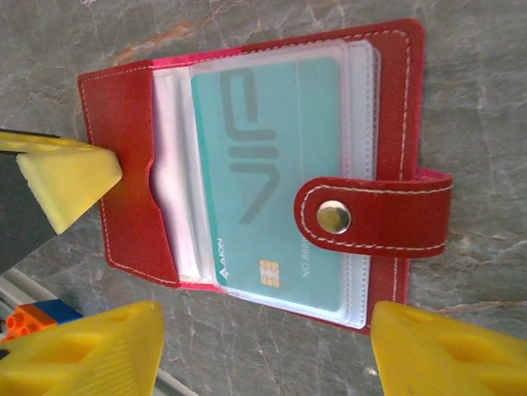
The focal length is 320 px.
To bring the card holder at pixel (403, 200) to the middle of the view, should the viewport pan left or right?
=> right
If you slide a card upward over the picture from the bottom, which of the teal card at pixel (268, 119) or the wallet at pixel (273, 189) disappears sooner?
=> the wallet
